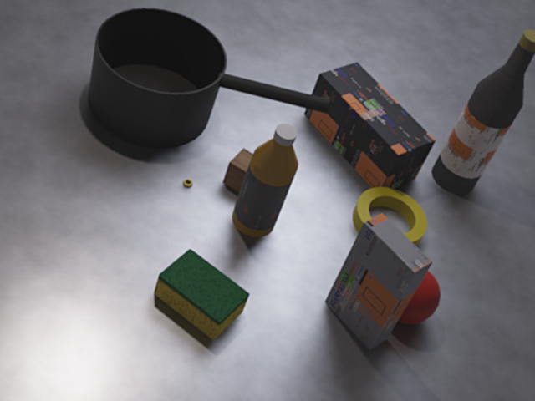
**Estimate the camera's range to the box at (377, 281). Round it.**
1.3 m

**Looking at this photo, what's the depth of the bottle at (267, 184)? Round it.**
1.3 m

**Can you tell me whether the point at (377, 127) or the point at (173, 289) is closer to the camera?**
the point at (173, 289)

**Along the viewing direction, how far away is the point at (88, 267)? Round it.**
1.3 m

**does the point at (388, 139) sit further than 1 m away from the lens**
yes

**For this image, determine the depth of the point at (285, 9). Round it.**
1.8 m

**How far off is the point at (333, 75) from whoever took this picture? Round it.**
1.6 m

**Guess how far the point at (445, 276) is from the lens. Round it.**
1.5 m

